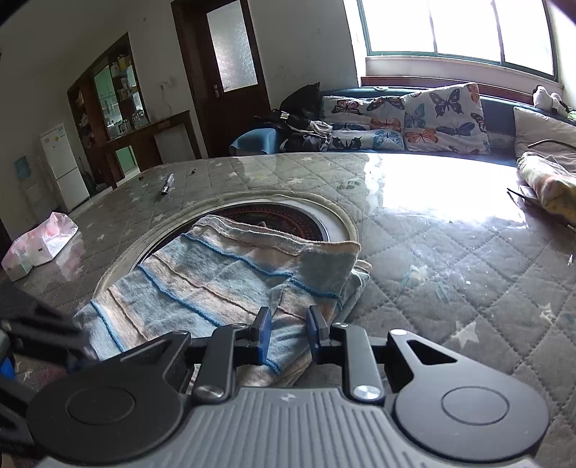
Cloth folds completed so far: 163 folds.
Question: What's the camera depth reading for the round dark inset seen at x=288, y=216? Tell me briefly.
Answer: 13.4 in or so.

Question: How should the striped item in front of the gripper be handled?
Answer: It should be grasped gently by an edge and lifted slowly so that it does not bunch up or snag.

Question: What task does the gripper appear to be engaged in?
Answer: It appears to be handling or folding a striped cloth.

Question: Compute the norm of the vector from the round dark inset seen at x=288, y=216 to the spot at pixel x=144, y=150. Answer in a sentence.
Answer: They're about 132.4 in apart.

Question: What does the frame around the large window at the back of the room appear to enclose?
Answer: It appears to enclose panes of glass.

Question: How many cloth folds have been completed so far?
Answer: A total of 163 folds have been completed so far.

